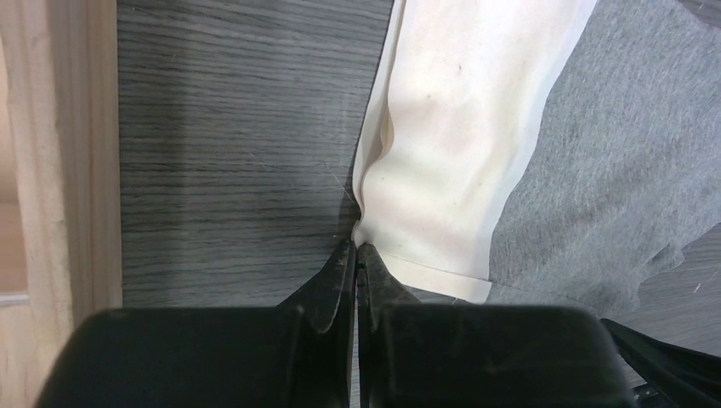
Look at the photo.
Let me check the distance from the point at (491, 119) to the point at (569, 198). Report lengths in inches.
about 2.8 in
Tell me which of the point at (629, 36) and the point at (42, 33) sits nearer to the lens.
the point at (42, 33)
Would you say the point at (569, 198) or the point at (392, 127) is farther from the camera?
the point at (569, 198)
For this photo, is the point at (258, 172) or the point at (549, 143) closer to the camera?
the point at (258, 172)
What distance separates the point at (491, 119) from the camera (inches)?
about 5.9 in
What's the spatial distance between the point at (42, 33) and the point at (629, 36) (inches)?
about 8.0 in
